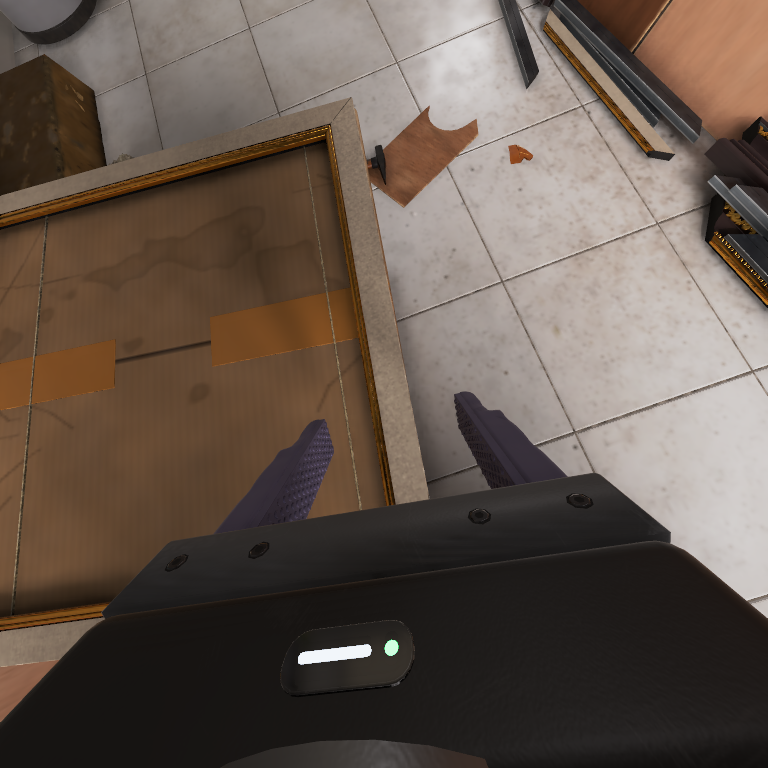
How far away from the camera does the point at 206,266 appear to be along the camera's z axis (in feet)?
0.920

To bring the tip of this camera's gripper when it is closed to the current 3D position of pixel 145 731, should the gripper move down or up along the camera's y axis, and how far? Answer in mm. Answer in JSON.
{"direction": "down", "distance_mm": 20}

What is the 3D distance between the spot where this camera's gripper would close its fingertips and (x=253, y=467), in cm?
13.3

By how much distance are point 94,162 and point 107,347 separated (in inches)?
31.05

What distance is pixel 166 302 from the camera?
27.8 centimetres

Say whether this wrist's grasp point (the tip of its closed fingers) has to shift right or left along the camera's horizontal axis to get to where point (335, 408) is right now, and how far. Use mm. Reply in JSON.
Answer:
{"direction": "left", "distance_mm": 45}

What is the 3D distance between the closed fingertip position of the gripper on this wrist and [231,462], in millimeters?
150

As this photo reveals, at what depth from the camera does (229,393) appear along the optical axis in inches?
10.00

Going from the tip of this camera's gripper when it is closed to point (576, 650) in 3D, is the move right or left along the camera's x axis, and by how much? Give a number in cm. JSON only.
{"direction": "right", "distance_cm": 1.9}

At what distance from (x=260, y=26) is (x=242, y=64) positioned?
123mm

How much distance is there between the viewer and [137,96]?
2.489 feet

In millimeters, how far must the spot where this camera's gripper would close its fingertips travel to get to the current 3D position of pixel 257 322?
164

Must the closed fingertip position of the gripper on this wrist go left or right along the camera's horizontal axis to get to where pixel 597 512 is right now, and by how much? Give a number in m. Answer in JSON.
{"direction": "right", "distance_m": 0.037}

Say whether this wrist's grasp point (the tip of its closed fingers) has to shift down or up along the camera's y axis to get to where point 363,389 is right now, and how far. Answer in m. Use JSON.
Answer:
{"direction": "up", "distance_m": 0.021}

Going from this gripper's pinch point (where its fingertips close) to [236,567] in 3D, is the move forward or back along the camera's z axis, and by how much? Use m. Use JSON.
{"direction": "back", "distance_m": 0.121}

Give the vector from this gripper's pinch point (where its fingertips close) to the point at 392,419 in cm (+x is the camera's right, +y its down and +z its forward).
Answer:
(0.1, 0.2, 3.5)

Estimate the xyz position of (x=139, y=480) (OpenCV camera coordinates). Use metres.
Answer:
(-0.210, 0.083, 0.250)

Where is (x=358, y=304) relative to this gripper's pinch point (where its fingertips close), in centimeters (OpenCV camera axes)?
(-2.6, -9.0, 5.5)

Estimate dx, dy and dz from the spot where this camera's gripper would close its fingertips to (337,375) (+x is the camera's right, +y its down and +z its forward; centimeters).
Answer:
(-4.4, -3.2, 6.1)

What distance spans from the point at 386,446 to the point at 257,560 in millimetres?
155
